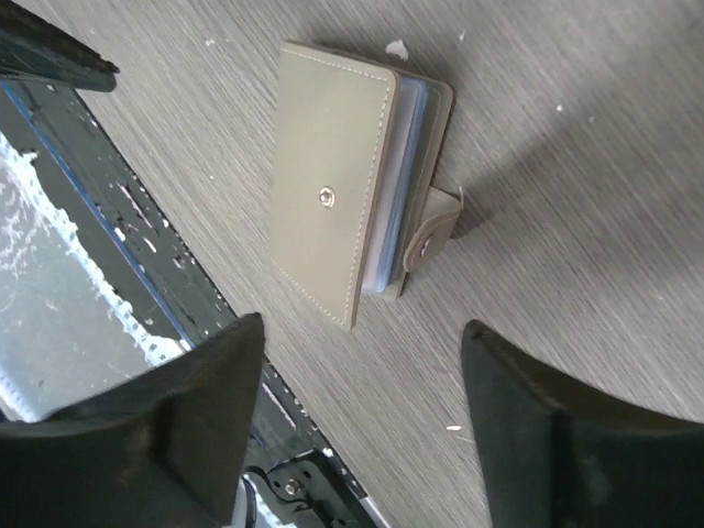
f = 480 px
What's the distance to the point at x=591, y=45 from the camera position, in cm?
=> 15.4cm
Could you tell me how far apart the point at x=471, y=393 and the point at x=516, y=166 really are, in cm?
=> 9.7cm
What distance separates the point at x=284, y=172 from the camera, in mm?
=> 213mm
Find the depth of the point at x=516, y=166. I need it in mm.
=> 181mm
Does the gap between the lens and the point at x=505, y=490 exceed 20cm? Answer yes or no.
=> No
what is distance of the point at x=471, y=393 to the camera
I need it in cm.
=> 12.4cm
